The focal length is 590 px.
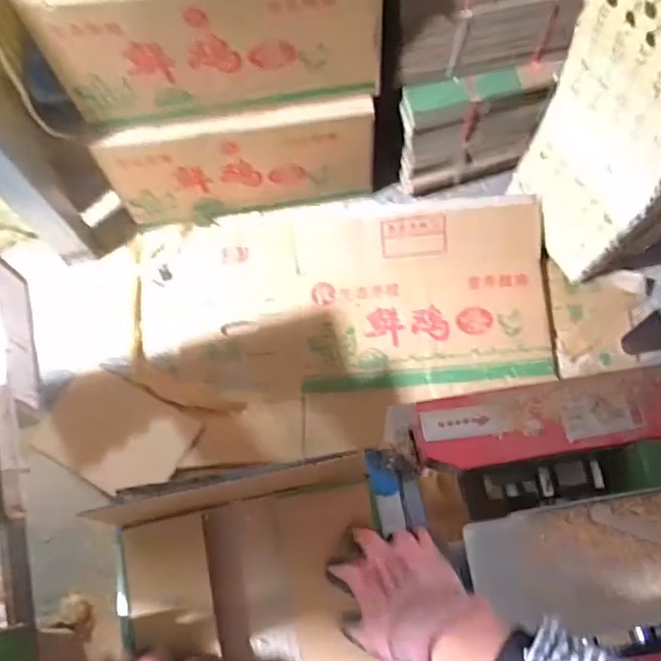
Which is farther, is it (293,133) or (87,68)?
(293,133)

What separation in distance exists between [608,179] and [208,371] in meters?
0.970

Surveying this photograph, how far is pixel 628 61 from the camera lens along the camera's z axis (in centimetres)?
102.4

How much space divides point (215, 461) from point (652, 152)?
1083 millimetres

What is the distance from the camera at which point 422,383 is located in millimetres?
1427

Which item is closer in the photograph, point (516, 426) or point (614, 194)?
point (516, 426)

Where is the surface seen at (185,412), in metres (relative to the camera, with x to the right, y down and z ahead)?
(-0.341, 0.203, 1.402)

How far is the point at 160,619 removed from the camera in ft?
1.737

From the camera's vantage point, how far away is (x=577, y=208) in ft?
4.460

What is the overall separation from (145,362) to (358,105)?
77.4 cm

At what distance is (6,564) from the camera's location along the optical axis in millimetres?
602

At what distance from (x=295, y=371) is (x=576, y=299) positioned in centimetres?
73.1

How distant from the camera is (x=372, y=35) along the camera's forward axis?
1.238 metres

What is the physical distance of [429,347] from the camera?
4.749ft

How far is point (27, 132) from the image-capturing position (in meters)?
1.729

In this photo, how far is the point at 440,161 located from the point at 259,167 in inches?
18.39

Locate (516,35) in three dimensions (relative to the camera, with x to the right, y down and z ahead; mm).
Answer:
(396, -607, 1329)

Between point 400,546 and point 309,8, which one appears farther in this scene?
point 309,8

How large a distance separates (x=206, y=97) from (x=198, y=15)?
19.1 centimetres

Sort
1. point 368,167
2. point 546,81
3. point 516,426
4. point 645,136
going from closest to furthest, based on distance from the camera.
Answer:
point 516,426 < point 645,136 < point 546,81 < point 368,167

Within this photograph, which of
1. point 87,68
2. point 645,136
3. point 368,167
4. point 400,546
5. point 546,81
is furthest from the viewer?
point 368,167

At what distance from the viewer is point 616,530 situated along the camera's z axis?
1.711ft

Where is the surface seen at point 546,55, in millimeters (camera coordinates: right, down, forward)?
(475, -586, 1369)
